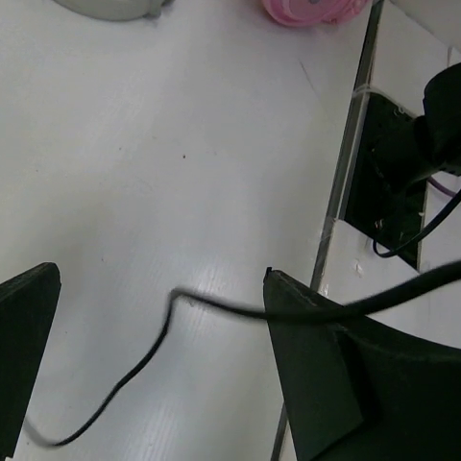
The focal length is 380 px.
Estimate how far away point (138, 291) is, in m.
0.30
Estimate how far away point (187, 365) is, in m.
0.30
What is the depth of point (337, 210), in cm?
40.1
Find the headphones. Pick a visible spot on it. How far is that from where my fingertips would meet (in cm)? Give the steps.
Where the fingertips would meet: at (159, 276), depth ≈ 14.9 cm
Headphones: at (295, 13), depth ≈ 42.2 cm
Ahead = object depth - fingertip depth = 42.2 - 14.9 = 27.3 cm
Right of the fingertips ≈ 14.2 cm
Down from the fingertips ≈ -26.5 cm
Straight-line distance = √(ahead² + right² + down²) = √(27.3² + 14.2² + (-26.5)²) = 40.6 cm
